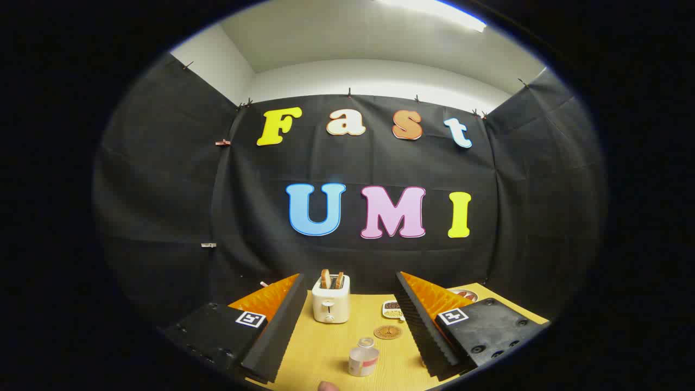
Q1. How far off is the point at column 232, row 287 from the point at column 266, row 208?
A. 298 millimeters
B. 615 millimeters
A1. B. 615 millimeters

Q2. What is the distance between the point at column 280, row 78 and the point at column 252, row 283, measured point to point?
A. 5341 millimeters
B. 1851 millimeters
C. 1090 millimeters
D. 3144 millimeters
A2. B. 1851 millimeters

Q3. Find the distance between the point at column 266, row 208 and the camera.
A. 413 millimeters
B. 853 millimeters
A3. B. 853 millimeters

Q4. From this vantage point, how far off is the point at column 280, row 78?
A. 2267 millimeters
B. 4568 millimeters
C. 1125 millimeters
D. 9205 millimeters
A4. C. 1125 millimeters

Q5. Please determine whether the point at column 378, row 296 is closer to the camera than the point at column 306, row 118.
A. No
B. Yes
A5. B. Yes

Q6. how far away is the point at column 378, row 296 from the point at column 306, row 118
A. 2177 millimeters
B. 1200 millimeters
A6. B. 1200 millimeters

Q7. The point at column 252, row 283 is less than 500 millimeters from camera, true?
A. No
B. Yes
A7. A. No

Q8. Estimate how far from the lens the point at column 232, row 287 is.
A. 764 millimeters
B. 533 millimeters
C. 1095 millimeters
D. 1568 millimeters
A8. A. 764 millimeters

